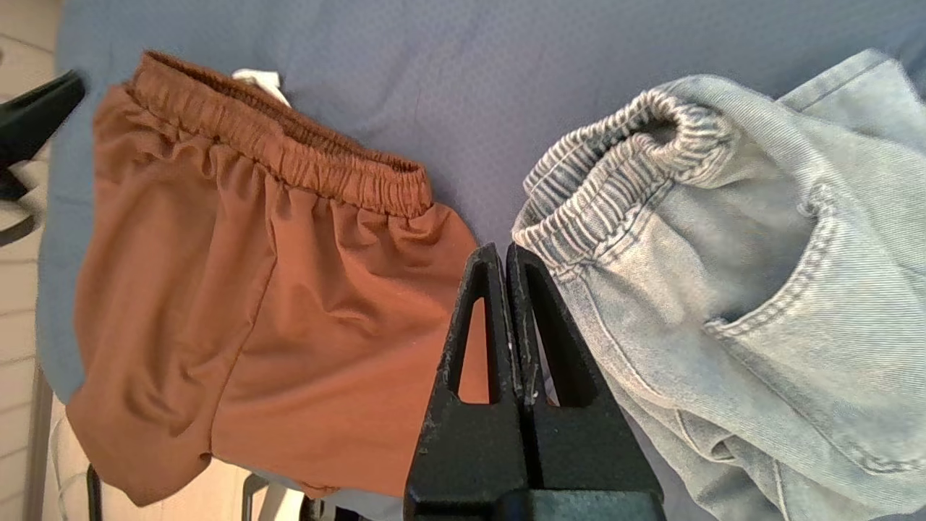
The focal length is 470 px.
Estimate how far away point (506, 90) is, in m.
0.382
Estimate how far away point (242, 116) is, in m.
0.388
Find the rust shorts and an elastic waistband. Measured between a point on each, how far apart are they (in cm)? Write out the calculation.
Rust shorts: pixel (271, 272), depth ~ 38.8 cm
Elastic waistband: pixel (213, 106), depth ~ 38.5 cm
Gap in the image plane ~ 14.8 cm
Depth gap = 38.8 - 38.5 = 0.3 cm
Distance = sqrt(gap in the image plane**2 + depth gap**2) = sqrt(14.8**2 + 0.3**2) = 14.8 cm
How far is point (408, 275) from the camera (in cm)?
37.3
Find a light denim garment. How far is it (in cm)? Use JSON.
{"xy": [721, 223], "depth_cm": 30.2}
